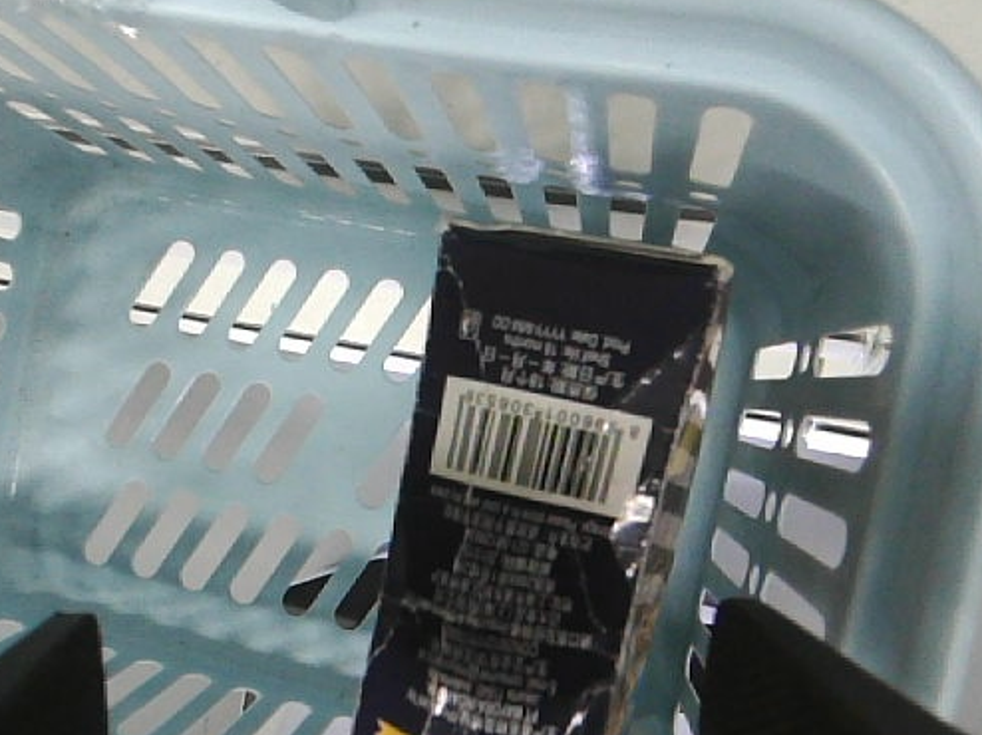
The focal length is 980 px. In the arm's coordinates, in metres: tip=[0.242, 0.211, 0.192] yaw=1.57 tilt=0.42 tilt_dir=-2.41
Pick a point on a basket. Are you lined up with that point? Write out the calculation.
Basket: at (102, 243)
Where the gripper would land: (443, 640)
Gap right in the image ≈ -0.153 m
Gap up in the image ≈ 0.081 m
Image right, in the arm's axes = (cos(yaw), sin(yaw)) = (cos(1.57), sin(1.57)) = (0.001, 1.000)
Image up, in the arm's axes = (-sin(yaw), cos(yaw)) = (-1.000, 0.001)
Move = gap right · image right + gap up · image up = -0.153 · (0.001, 1.000) + 0.081 · (-1.000, 0.001) = (-0.081, -0.153) m
New position = tip + move = (0.242, 0.211) + (-0.081, -0.153) = (0.161, 0.058) m
Length of the move = √((-0.081)² + (-0.153)²) = 0.173 m
Lined up (within 0.02 m)? 0.173 ≥ 0.02, so no
